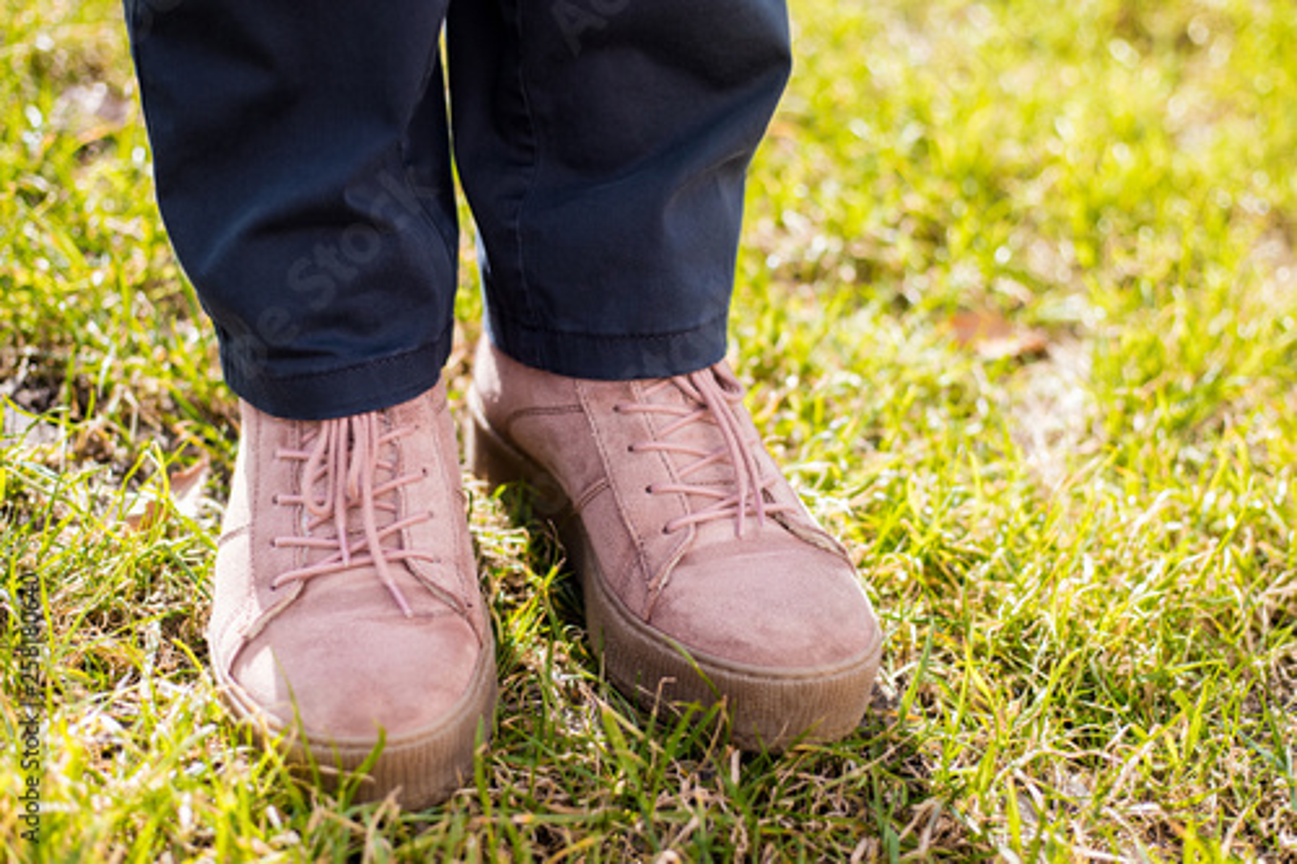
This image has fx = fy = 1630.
Operator: Check whether the width of the suede upper at column 686, row 515 is under 40 mm. (yes/no)
Robot: No
Operator: With the gripper opened to 200 mm, will the sneaker at column 354, row 598 fit between the fingers? (yes/no)
Robot: Yes
Operator: Can you measure the suede upper at column 686, row 515 to the pant hem at column 610, row 348? Tell me briefly.
Robot: 72 mm or so.
